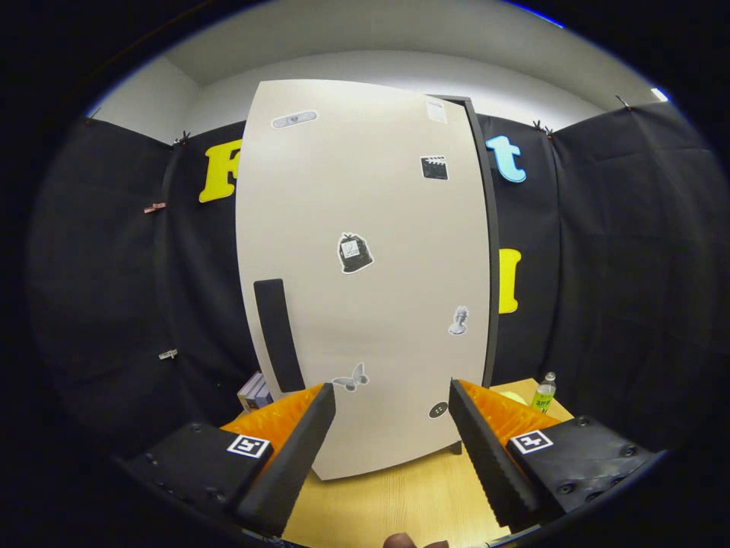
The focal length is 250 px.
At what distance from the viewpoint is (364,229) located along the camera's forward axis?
27.4cm

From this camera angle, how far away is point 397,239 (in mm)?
285

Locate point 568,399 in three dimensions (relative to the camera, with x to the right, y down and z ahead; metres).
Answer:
(0.876, 0.627, 0.675)

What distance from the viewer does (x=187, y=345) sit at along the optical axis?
2.482 feet

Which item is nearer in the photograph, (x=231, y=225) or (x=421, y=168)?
(x=421, y=168)

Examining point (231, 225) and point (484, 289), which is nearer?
point (484, 289)

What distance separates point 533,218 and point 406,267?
815mm

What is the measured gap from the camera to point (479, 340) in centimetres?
33.2

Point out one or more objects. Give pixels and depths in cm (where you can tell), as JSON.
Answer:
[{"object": "shoe cabinet", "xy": [368, 289], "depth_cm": 28.1}, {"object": "light wooden table", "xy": [391, 502]}, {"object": "long black handle", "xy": [280, 335]}, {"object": "small clear bottle", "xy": [544, 391]}]

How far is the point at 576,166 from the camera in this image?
25.15 inches

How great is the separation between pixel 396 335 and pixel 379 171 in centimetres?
22.8

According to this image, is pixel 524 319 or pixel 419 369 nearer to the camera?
pixel 419 369

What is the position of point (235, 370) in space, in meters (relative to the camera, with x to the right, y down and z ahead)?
(-0.517, 0.418, 0.812)

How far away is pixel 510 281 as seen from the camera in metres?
0.823

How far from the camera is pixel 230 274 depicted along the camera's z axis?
791 millimetres

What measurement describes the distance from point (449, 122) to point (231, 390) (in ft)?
3.809

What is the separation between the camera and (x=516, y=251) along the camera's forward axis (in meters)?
0.808

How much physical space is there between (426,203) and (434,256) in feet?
0.250
